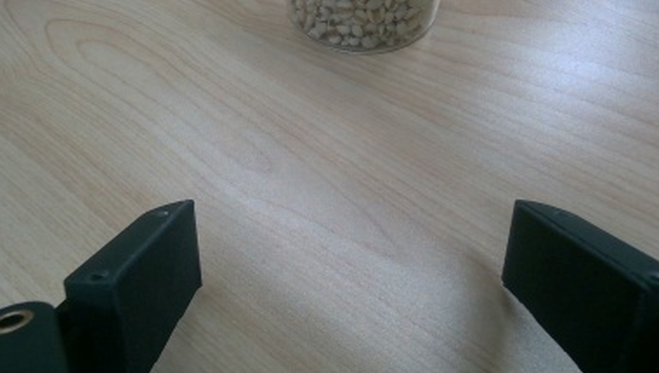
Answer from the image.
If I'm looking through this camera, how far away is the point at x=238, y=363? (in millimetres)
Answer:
122 millimetres
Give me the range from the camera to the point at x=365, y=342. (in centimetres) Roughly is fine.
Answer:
13 centimetres
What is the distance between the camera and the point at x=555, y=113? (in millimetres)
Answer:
181 millimetres
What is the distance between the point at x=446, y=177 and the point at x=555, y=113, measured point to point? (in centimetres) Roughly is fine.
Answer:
7 centimetres
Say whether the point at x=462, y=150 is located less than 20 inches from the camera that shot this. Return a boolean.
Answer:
true
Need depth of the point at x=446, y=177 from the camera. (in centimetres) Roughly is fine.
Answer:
16 centimetres
